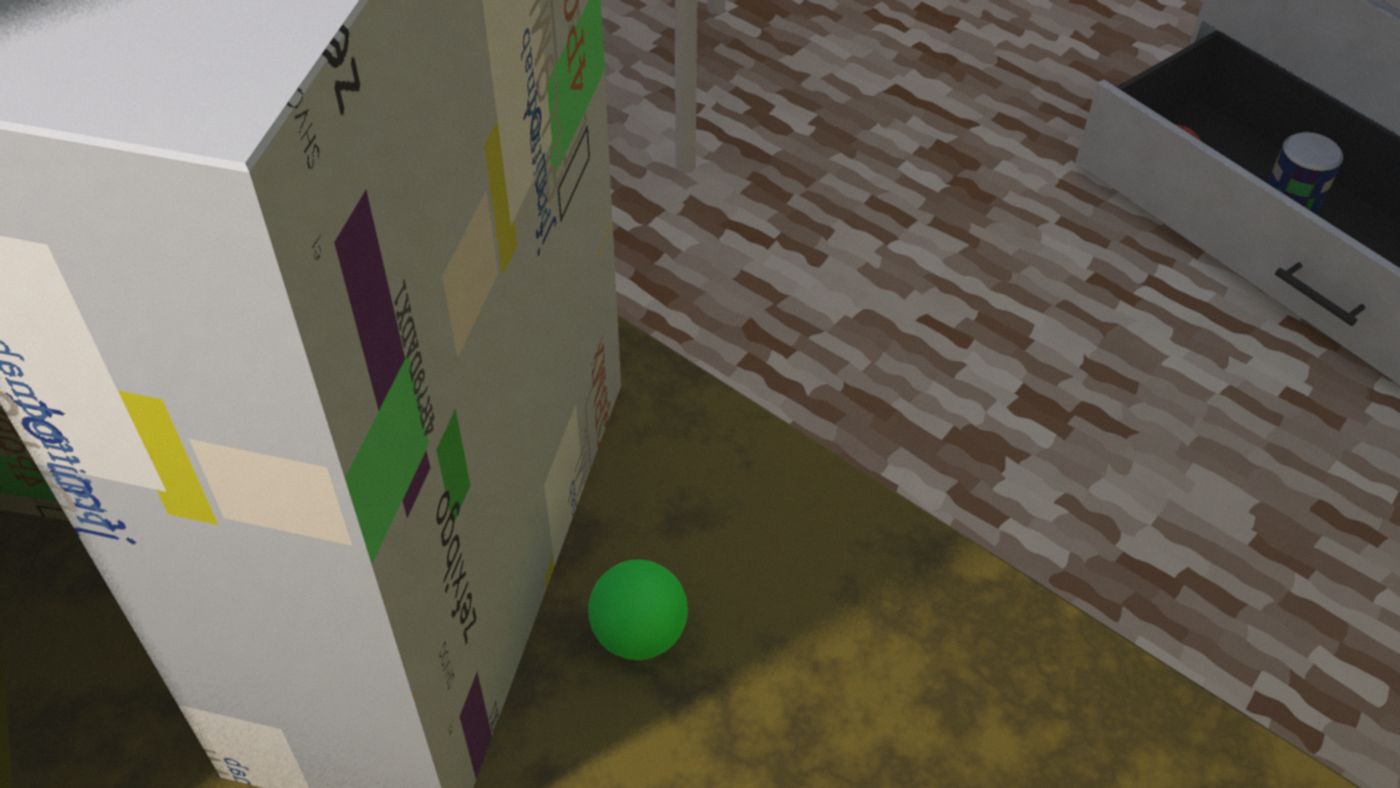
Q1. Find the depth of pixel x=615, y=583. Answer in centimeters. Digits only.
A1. 37.2

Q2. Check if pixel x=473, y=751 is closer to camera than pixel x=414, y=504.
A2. no

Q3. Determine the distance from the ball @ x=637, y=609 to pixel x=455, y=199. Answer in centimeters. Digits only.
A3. 14.4

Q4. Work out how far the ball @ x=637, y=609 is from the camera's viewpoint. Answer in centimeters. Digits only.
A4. 36.8

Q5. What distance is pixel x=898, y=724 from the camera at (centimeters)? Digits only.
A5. 37.5

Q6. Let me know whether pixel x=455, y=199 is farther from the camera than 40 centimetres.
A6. no

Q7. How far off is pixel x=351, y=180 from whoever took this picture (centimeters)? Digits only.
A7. 21.6

